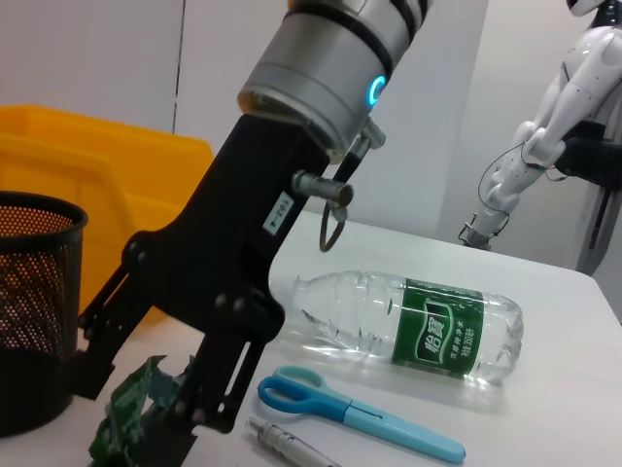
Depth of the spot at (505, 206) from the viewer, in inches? About 75.6 inches.
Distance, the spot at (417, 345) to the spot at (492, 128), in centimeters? Best guess: 221.6 centimeters.
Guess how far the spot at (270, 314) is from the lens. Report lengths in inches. The depth is 9.8 inches.
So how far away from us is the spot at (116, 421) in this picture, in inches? It's about 9.8 inches away.
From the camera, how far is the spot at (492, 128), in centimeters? Approximately 244.9 centimeters.
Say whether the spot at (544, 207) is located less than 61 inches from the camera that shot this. No
